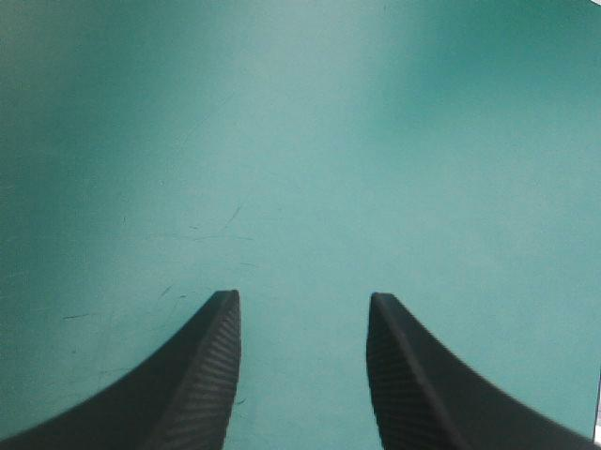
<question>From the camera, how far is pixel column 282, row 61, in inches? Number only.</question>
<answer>17.5</answer>
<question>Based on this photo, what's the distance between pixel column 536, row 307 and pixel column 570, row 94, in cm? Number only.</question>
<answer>24.6</answer>
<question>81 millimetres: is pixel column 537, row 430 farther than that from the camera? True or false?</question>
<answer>false</answer>
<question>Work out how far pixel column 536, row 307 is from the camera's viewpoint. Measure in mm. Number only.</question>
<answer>442</answer>
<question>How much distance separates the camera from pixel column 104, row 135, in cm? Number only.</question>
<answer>38.6</answer>
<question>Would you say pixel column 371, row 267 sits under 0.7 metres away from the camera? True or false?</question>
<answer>true</answer>
